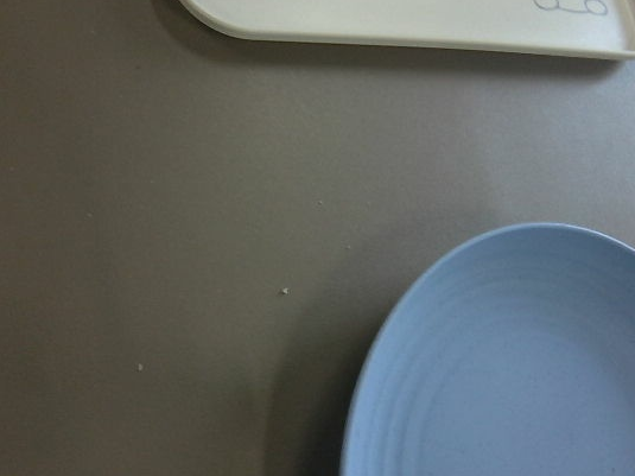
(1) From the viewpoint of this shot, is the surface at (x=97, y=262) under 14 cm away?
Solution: no
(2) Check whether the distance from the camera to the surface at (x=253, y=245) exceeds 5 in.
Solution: yes
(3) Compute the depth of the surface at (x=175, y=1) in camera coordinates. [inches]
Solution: Looks like 10.2 in.
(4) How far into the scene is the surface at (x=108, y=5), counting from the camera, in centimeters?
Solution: It's 24.5 cm away.
